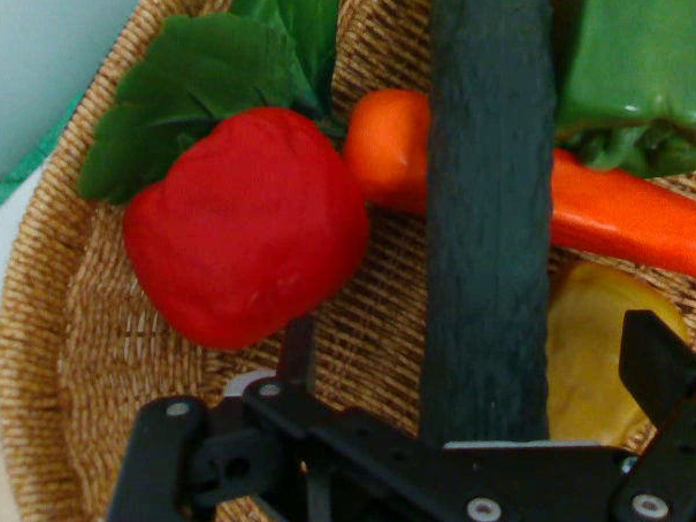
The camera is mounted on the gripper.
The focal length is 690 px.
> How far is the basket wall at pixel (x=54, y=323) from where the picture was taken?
about 219 mm
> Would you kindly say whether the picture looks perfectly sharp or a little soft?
The picture looks a little soft, with some slight blur and grain.
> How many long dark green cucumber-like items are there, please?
Just one
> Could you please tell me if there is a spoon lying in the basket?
No, there is no spoon to be seen in the basket.
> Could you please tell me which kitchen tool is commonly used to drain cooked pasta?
A colander
